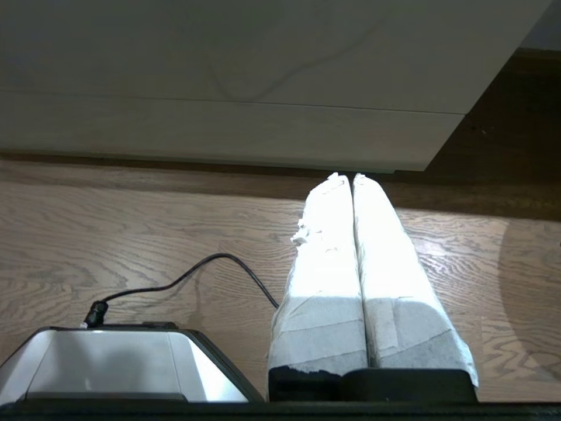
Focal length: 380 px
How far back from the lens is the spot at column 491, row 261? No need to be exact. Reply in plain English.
The spot at column 491, row 261 lies at roughly 81 cm from the camera.

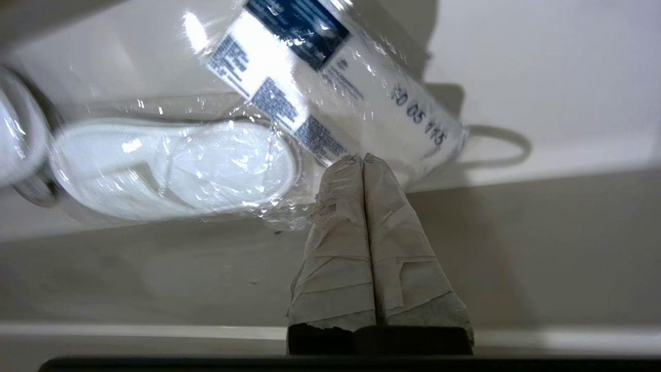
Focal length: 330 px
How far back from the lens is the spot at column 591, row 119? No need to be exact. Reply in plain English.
The spot at column 591, row 119 lies at roughly 22 cm from the camera.

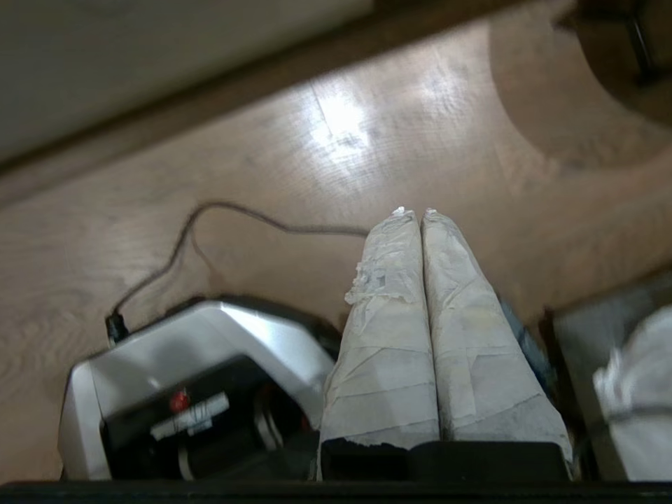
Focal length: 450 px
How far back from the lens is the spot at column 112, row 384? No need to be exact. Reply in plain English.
The spot at column 112, row 384 lies at roughly 73 cm from the camera.

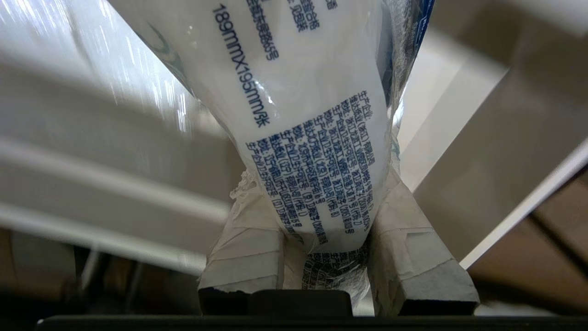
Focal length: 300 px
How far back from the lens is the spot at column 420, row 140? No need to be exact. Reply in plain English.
The spot at column 420, row 140 lies at roughly 39 cm from the camera.

